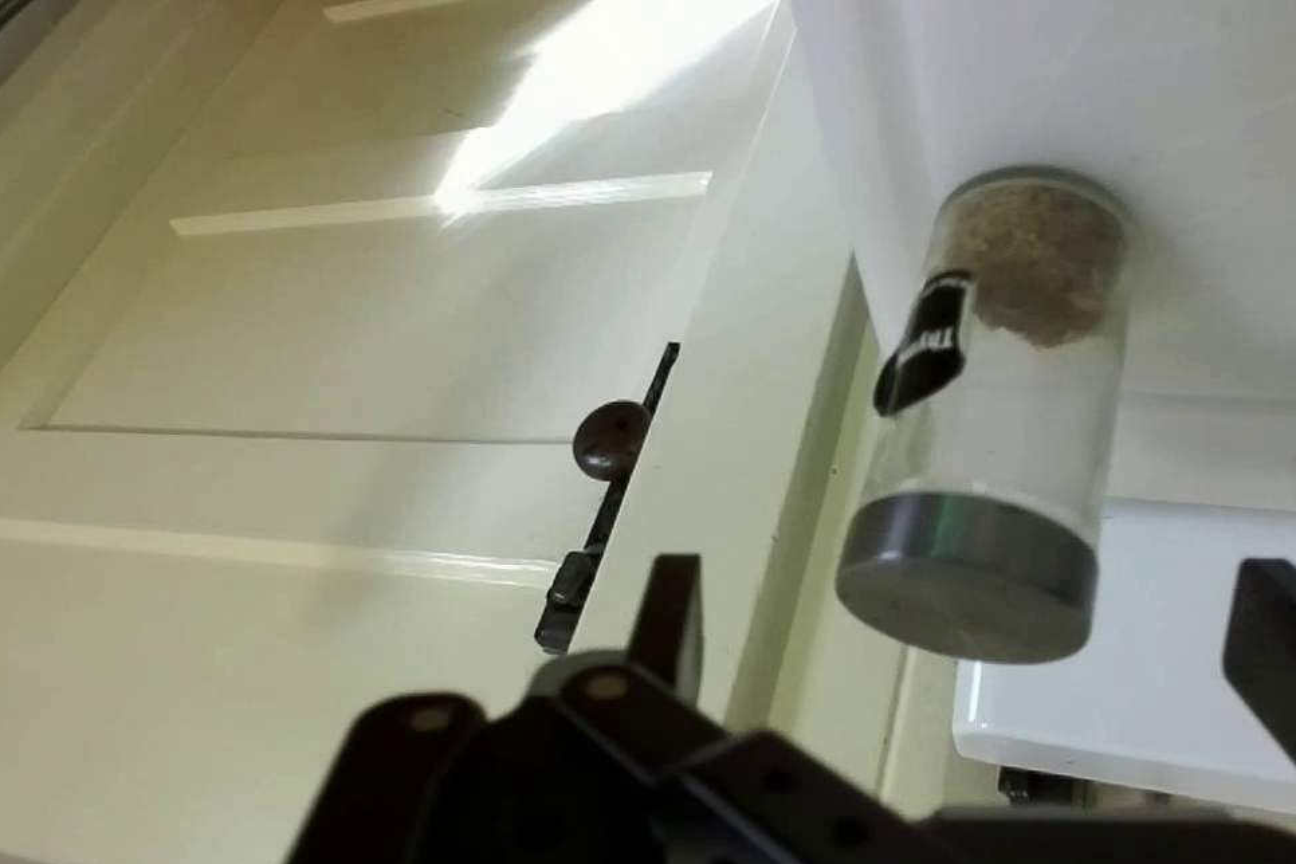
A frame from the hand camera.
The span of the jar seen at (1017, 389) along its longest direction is 9.9 cm.
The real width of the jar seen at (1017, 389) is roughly 4.6 cm.
